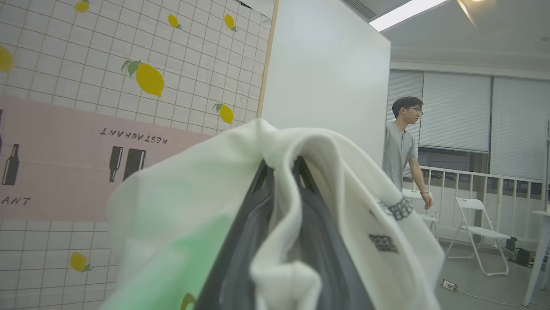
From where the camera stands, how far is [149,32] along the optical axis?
0.64 metres

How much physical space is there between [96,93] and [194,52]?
314mm

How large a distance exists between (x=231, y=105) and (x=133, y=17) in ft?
1.29

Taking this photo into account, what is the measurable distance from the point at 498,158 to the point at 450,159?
55.5cm

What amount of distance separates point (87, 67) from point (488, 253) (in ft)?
14.75

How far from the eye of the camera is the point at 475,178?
305.9 centimetres

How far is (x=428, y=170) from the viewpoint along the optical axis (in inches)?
130.61

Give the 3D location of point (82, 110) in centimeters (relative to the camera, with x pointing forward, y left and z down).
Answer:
(56.2, 53.0, -10.3)

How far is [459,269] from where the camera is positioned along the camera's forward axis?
242.7 centimetres

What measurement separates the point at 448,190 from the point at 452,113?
1181 mm

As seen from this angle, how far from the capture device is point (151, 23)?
64.0 centimetres

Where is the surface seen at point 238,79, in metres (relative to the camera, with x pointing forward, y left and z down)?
(0.795, 0.135, -0.258)

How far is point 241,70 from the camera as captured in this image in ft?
2.62

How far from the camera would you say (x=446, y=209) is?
3131 mm

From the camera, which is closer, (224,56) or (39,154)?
(39,154)

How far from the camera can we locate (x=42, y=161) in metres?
0.52

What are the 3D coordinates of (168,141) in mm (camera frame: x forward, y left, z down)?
(678, 343, -23)

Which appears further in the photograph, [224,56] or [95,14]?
[224,56]

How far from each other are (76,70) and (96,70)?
0.05m

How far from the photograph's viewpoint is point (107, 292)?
594 millimetres

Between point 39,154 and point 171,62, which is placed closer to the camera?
point 39,154
